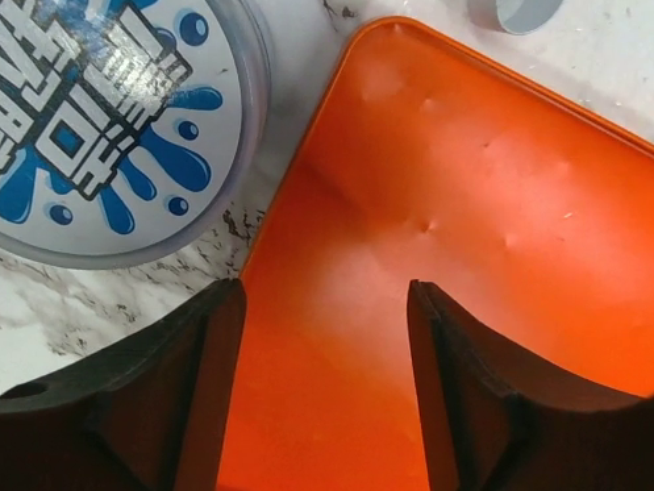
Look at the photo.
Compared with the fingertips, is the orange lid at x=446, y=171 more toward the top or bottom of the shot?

top

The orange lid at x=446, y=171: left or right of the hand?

right

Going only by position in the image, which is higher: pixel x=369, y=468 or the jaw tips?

the jaw tips

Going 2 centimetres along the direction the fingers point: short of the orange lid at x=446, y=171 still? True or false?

true

